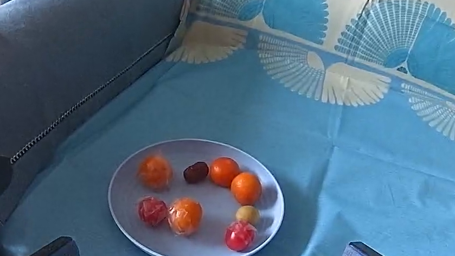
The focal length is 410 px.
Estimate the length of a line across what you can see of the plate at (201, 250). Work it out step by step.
Physical span ≈ 19.3 cm
Edges: (108, 192), (283, 214)
Span in the image = √((283 - 108)² + (214 - 192)²) = 176 px
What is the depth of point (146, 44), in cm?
67.9
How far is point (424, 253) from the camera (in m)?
0.427
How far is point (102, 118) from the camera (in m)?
0.562
